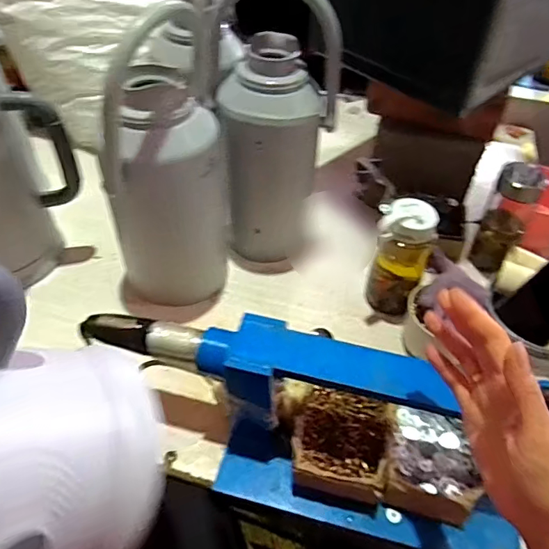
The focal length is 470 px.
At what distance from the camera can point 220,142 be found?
2.333ft

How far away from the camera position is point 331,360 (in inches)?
19.97

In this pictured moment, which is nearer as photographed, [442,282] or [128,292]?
[442,282]

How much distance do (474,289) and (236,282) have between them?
0.39m

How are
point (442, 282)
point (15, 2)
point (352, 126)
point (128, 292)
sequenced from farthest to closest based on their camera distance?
point (352, 126)
point (15, 2)
point (128, 292)
point (442, 282)

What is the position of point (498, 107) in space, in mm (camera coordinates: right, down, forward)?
(362, -270, 701)

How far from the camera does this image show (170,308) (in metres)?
0.76

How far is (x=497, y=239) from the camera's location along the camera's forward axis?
0.78 metres

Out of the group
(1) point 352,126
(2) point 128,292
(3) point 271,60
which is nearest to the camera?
(3) point 271,60

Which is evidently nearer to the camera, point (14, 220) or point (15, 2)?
point (14, 220)

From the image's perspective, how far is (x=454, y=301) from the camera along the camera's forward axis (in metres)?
0.37

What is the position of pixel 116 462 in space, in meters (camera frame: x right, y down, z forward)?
(-0.110, 0.130, 0.357)

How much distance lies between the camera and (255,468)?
599 millimetres

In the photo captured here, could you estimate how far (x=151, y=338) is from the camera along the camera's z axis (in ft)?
1.79

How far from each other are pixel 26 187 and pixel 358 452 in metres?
0.60

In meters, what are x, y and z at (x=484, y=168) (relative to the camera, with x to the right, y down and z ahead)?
(0.589, -0.299, 1.238)

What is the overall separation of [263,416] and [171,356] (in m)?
0.12

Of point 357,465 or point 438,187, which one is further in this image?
point 438,187

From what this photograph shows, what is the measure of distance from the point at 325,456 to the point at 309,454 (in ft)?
0.06

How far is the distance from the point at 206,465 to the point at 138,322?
0.20 m

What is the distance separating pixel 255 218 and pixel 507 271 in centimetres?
41.5

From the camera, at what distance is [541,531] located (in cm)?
32.0

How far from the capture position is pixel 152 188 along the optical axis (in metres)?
0.59
